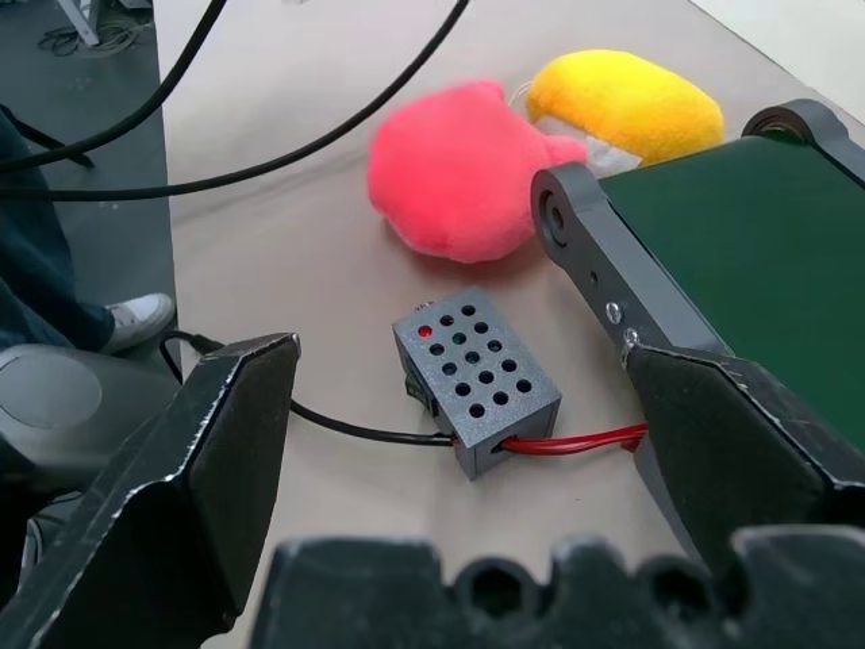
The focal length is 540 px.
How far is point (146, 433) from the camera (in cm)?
6.2
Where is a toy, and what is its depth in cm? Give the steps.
Pixel: (454, 158)
Edge pixels: (410, 245), (509, 106)
Span in pixels = √((509 - 410)² + (245 - 106)²) = 171 px
Real span ≈ 7.8 cm
Depth = focal length × real span / span in pixels = 540 × 7.8 / 171 = 24.6 cm
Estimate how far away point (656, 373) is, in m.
0.091
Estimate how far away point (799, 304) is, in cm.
15.4
